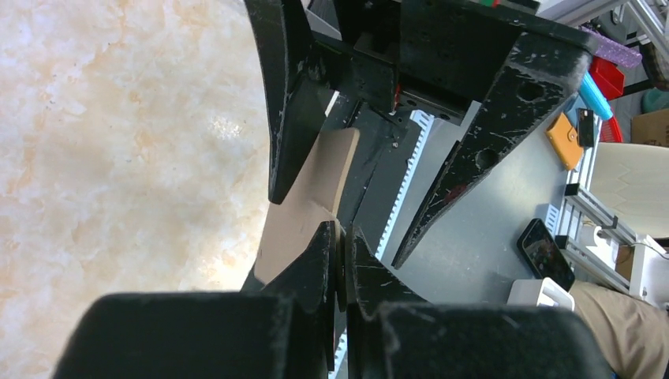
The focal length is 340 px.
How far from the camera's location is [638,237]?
0.805 meters

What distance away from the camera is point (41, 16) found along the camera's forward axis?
34.7 centimetres

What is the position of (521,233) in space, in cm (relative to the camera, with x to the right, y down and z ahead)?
(35.1, 8.4, 65.5)

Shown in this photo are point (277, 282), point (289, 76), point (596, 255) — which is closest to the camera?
point (277, 282)

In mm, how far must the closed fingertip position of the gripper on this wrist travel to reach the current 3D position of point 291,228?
55

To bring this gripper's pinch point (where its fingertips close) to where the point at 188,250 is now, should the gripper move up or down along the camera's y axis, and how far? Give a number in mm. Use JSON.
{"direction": "down", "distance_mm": 51}

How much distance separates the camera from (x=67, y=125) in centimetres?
34.8

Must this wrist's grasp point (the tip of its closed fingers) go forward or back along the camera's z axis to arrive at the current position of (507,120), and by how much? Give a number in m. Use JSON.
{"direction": "back", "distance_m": 0.032}

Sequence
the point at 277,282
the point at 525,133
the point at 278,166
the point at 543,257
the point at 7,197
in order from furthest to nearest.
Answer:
the point at 543,257 > the point at 7,197 > the point at 278,166 > the point at 525,133 > the point at 277,282

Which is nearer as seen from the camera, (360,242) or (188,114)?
(360,242)

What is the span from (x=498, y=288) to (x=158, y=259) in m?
0.550

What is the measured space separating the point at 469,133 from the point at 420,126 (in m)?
0.453

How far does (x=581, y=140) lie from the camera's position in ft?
2.469

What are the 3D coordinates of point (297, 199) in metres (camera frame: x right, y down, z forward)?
(-0.025, 0.006, 0.201)

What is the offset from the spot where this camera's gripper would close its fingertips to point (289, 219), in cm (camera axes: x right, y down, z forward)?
(-3.0, -0.2, 5.4)

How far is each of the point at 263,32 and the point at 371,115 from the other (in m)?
0.392

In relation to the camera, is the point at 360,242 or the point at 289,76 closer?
the point at 360,242

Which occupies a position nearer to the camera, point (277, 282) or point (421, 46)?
point (277, 282)

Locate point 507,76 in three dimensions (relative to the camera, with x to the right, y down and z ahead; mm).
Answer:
(52, -35, 106)

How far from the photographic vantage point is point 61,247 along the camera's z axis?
33.5 centimetres

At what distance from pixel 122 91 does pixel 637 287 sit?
104.6 cm

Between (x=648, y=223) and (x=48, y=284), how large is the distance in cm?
150.1

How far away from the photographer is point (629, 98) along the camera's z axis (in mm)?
2768

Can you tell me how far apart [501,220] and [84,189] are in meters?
0.635

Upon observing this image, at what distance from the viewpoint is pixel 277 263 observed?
206 millimetres

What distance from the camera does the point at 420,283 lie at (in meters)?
0.530

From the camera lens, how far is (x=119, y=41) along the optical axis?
0.377m
